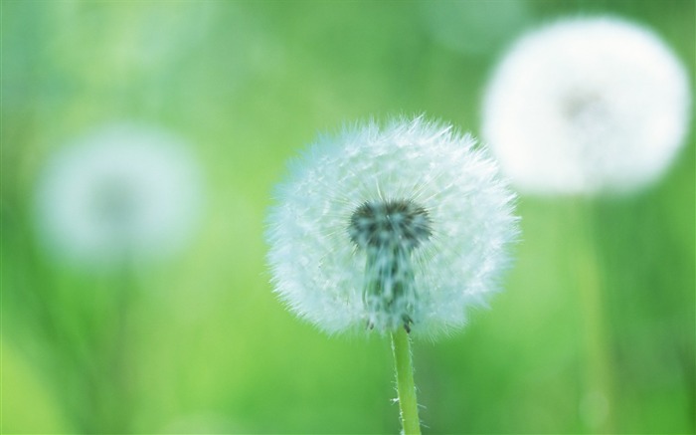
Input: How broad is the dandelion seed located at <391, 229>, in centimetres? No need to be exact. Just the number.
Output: 4
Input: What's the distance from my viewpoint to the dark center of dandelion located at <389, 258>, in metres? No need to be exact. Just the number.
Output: 0.22
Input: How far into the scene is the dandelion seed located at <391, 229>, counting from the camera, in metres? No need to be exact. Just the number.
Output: 0.23
